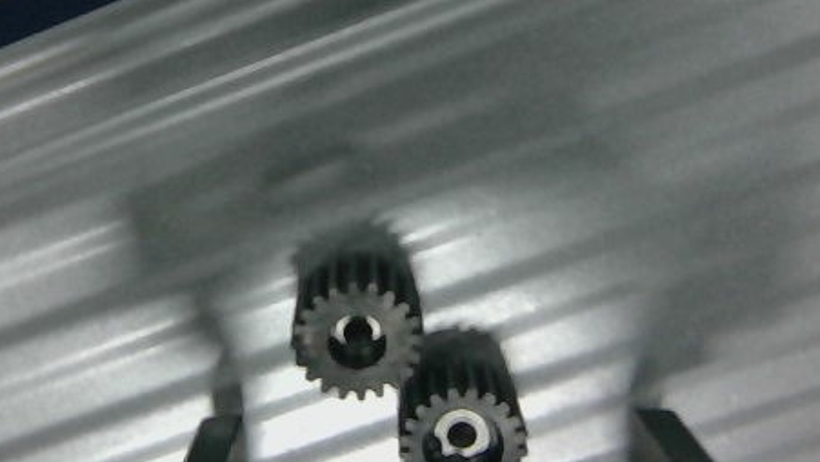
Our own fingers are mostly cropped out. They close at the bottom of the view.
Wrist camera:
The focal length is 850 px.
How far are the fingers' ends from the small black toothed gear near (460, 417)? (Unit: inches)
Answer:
0.8
